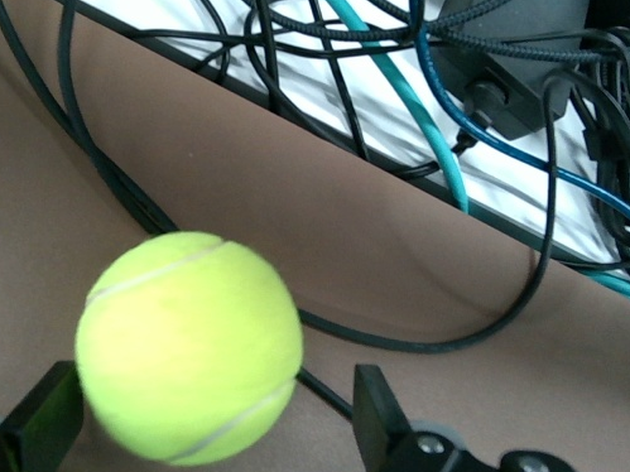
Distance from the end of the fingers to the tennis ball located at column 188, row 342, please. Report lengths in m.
0.044 m
